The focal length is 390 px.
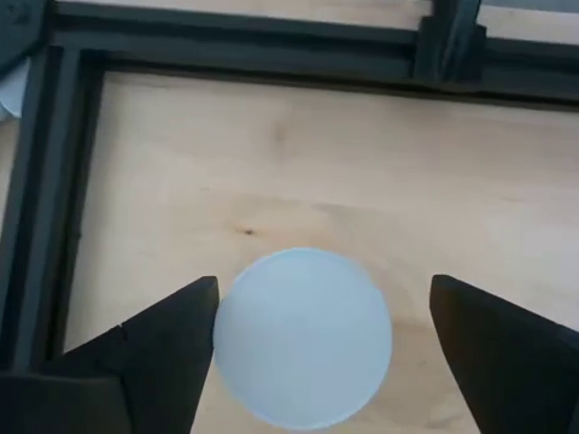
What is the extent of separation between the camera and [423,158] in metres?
0.169

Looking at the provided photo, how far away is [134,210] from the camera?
0.558 feet

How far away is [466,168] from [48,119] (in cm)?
17.5

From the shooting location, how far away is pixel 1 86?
0.520ft

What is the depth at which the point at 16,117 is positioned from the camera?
169 millimetres

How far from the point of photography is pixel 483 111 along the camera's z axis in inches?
6.72

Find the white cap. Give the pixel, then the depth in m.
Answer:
(302,340), 0.093 m

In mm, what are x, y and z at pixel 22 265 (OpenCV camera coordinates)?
(-104, 19, 152)

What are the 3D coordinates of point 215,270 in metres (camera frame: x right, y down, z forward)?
(-0.031, 0.023, 0.167)

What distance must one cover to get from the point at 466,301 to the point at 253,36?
13.4cm

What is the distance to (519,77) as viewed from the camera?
0.160m

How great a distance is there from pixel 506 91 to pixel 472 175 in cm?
3.7

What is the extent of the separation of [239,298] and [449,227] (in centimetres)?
10.8

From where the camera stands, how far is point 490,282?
0.163 m

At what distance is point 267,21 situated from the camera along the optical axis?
164mm
